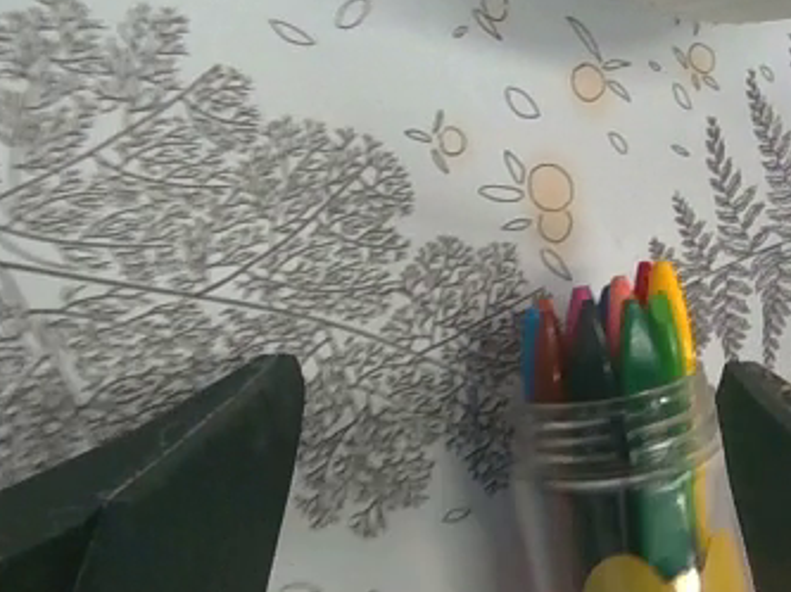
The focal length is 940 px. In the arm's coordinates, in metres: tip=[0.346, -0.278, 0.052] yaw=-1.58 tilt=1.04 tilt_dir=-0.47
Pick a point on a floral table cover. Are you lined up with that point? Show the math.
Floral table cover: at (179, 77)
Spot straight below the gripper: (409, 367)
Offset right in the image ≈ -0.042 m
Offset up in the image ≈ 0.049 m
Image right, in the arm's axes = (cos(yaw), sin(yaw)) = (cos(-1.58), sin(-1.58)) = (-0.009, -1.000)
Image up, in the arm's axes = (-sin(yaw), cos(yaw)) = (1.000, -0.009)
Move = offset right × image right + offset up × image up = -0.042 × (-0.009, -1.000) + 0.049 × (1.000, -0.009) = (0.049, 0.042) m
New position = tip + move = (0.346, -0.278) + (0.049, 0.042) = (0.395, -0.236) m
Length of the move = √(0.049² + 0.042²) = 0.065 m
Lined up (within 0.02 m)? 0.065 ≥ 0.02, so no
